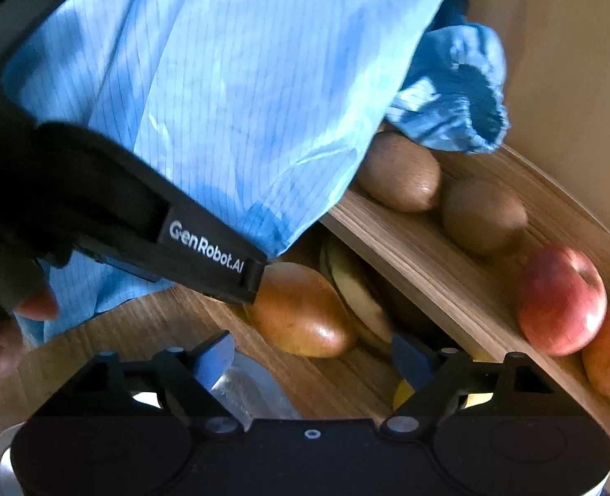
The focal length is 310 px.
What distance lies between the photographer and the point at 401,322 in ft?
0.653

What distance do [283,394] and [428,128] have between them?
19.7 cm

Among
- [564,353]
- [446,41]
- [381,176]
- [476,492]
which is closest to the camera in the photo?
[476,492]

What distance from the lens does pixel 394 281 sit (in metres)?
0.182

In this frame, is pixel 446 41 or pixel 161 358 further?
pixel 446 41

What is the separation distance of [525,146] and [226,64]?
229 millimetres

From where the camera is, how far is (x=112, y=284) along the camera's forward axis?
0.190 metres

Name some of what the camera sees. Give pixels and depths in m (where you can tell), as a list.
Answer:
- orange-yellow fruit [305,311]: 0.185 m
- round wooden tray [578,212]
- wooden divider [433,257]: 0.186 m

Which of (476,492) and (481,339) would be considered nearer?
(476,492)

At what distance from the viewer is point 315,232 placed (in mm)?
263

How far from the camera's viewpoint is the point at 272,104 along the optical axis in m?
0.176

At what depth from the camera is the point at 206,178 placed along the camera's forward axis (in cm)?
18.9

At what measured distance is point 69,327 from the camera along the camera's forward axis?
0.168 metres

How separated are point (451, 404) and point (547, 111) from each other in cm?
24.0

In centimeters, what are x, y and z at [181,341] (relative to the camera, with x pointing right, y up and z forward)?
(-8.0, -6.0, 18.0)

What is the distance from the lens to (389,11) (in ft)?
0.496

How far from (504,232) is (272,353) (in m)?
0.175

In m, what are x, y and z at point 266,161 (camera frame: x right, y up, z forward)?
(-0.024, 0.055, 0.189)
